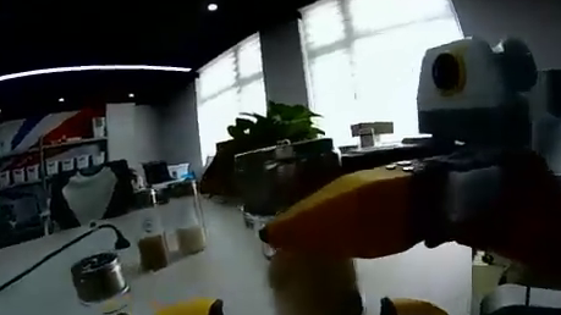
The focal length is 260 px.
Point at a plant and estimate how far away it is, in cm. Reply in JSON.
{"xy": [286, 122], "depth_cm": 93.8}
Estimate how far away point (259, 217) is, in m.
0.098
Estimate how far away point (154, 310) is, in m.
0.220
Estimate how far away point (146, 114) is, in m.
4.443
